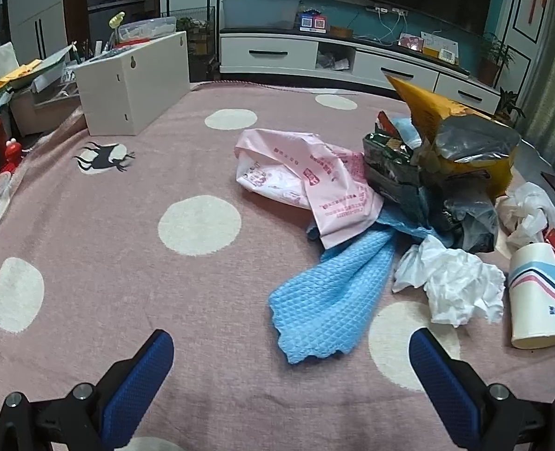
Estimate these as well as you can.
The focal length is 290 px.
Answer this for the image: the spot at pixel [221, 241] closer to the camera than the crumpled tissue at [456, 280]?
No.

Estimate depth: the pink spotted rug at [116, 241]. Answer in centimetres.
About 21.4 cm.

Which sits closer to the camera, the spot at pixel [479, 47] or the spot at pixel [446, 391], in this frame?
The spot at pixel [446, 391].

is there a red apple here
No.

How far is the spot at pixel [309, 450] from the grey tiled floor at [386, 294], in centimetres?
This image doesn't seem to have a grey tiled floor in it.

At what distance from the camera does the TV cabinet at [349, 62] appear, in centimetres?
About 161.0 cm.

